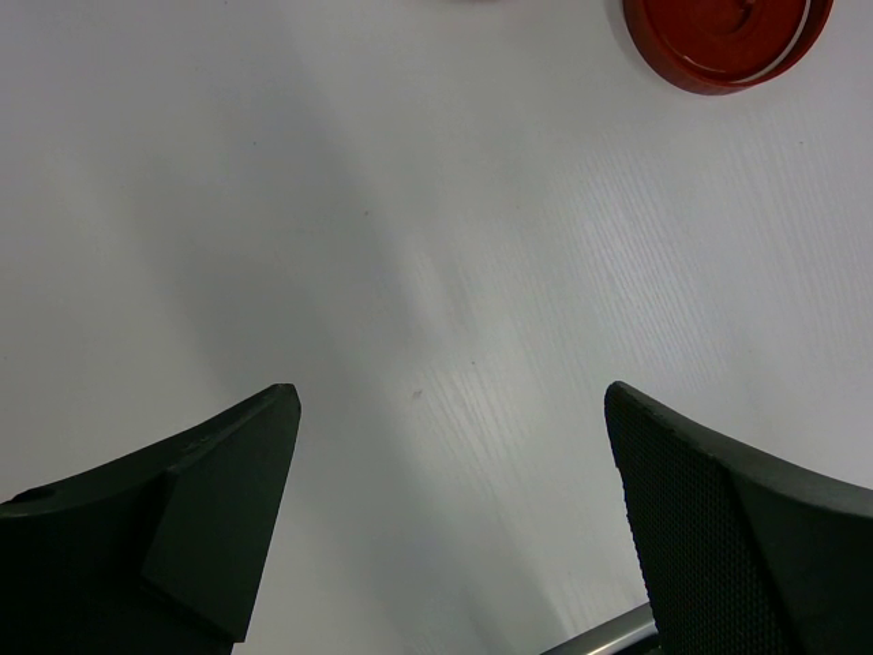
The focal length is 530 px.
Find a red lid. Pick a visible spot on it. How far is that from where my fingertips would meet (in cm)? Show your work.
Where the fingertips would meet: pixel (446, 397), depth ≈ 14.9 cm
Red lid: pixel (707, 47), depth ≈ 29.9 cm
Forward = object depth - fingertip depth = 29.9 - 14.9 = 15.0 cm
Right of the fingertips ≈ 14.9 cm
Down from the fingertips ≈ -17.9 cm
Straight-line distance = √(forward² + right² + down²) = √(15.0² + 14.9² + (-17.9)²) = 27.7 cm
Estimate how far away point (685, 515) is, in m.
0.097
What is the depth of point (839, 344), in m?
0.338
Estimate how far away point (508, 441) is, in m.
0.322
